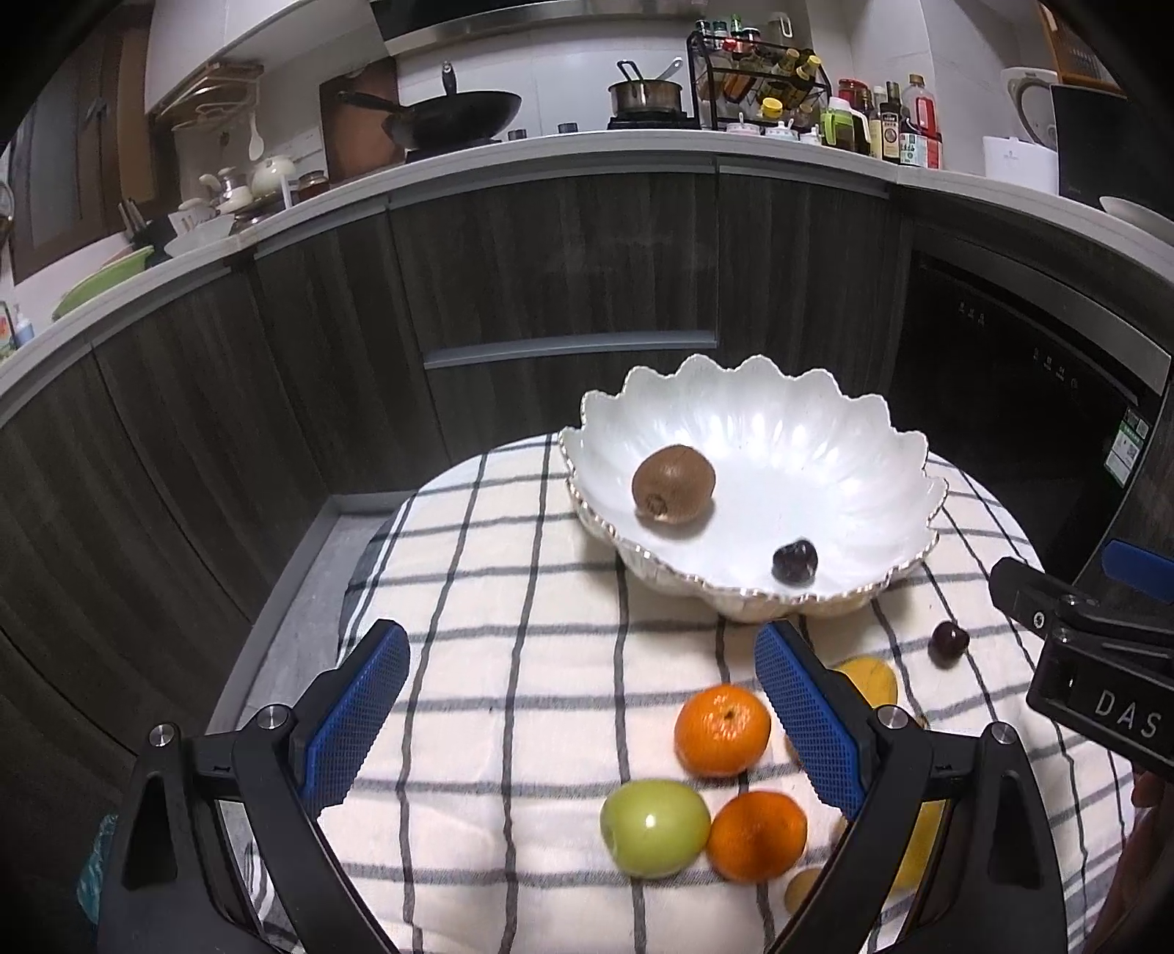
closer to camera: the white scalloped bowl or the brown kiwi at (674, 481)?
The brown kiwi
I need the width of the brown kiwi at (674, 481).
5.6 cm
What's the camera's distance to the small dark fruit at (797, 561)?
26.3 cm
